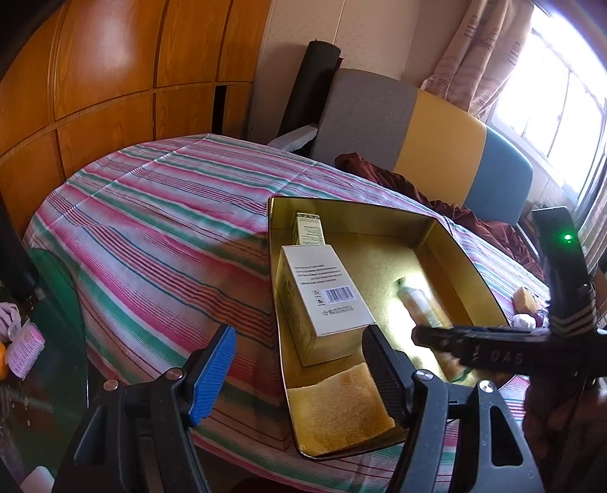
farther one between point 283,443 and point 200,228: Point 200,228
viewer distance to point 326,137: 92 cm
real distance point 300,120 to point 149,324: 108 cm
deeper of point 300,120 and point 156,182: Point 300,120
more remote of point 344,89 and point 149,324: Point 344,89
